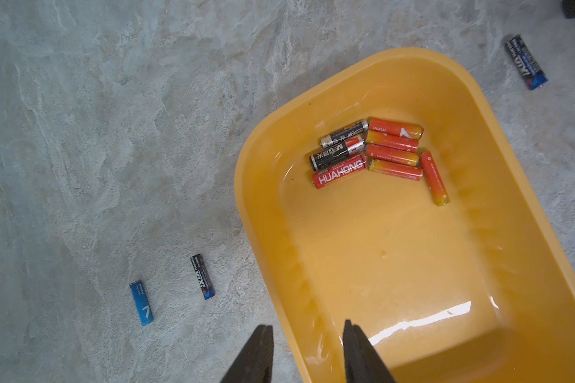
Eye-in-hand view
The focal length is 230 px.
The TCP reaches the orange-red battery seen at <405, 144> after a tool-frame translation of 3.1 inches right, 1.6 inches up and 5.0 inches forward.
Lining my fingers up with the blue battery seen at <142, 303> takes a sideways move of 6.7 inches left.
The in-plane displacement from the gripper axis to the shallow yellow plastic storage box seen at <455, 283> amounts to 4.7 inches right and 2.1 inches down.
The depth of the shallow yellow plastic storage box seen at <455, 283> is 7.4 inches.
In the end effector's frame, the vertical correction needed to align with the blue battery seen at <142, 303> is 4.1 inches down.
